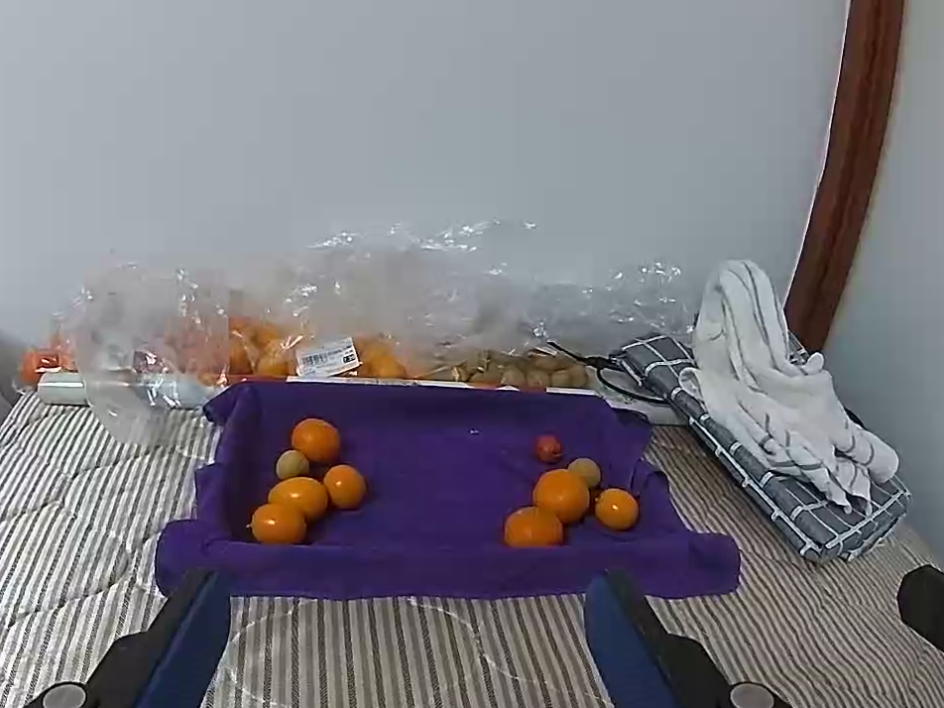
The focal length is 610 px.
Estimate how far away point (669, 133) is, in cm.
58.7
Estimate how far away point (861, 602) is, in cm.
38.4
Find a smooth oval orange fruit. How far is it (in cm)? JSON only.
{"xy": [277, 524], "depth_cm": 38.8}
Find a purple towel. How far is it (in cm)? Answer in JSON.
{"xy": [447, 461], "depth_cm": 50.1}
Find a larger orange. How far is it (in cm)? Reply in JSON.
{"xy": [563, 492], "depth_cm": 43.0}
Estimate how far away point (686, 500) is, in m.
0.492
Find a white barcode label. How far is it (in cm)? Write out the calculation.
Location: (331, 358)
Edges: (296, 367), (356, 352)
Apparent size = √((356 - 296)² + (367 - 352)²) = 62 px
Real size ≈ 5.9 cm
Distance from the camera = focal length · real size / apparent size = 610 · 5.9 / 62 = 58.0 cm
